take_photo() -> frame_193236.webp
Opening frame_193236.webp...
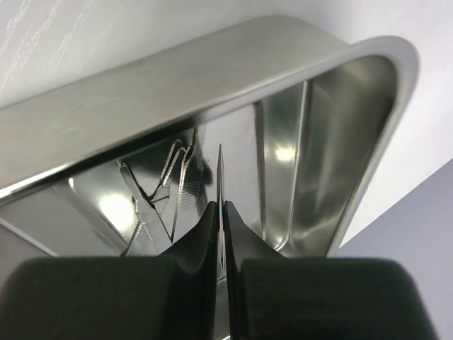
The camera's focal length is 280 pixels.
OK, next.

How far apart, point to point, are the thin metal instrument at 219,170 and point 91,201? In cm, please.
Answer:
6.3 centimeters
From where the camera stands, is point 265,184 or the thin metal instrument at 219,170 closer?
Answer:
The thin metal instrument at 219,170
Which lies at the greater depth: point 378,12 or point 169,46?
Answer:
Point 378,12
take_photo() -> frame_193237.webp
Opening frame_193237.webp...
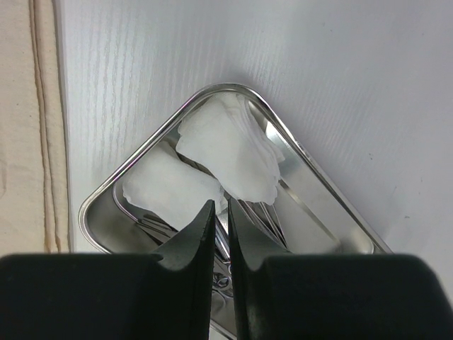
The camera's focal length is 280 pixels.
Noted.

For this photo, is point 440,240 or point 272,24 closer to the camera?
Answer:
Point 272,24
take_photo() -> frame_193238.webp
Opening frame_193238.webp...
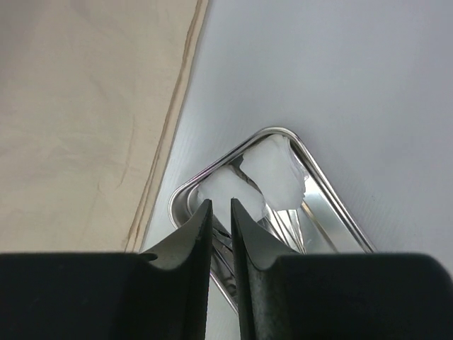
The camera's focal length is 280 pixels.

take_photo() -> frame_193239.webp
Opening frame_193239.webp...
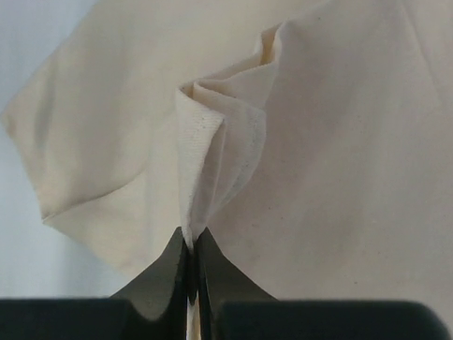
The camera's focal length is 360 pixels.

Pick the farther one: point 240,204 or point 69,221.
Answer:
Point 69,221
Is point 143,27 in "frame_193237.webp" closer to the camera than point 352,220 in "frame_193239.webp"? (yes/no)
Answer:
Yes
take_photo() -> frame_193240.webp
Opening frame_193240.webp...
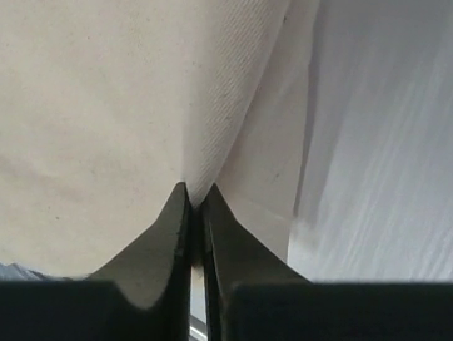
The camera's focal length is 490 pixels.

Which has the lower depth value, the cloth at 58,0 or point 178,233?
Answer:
Point 178,233
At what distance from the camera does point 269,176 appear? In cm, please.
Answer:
20.6 centimeters
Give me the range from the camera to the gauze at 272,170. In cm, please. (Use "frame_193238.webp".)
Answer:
28.0 centimeters
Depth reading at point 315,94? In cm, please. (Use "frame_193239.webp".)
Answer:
28.8 centimeters
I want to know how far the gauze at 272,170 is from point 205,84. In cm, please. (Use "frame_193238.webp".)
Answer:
12.6 centimeters
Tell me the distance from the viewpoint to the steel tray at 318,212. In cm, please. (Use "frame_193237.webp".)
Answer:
24.0 centimeters
